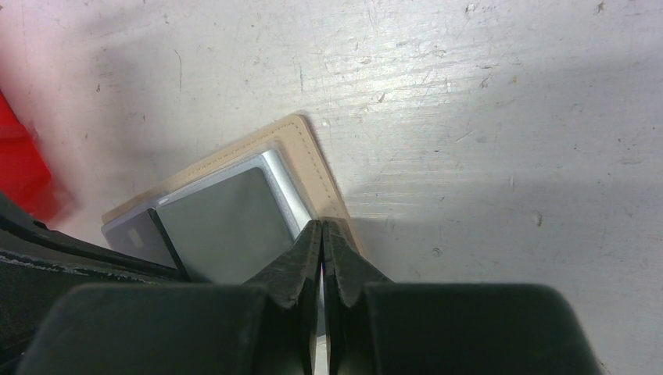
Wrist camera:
How far is the card holder at (309, 155) from where the fingertips are? Something like 3.2 cm.
What distance along the pointing axis separates the jaws from the red tray at (19, 167)? 7.3 cm more.
Would you need to slide right to line up with the red tray at (19, 167)? nope
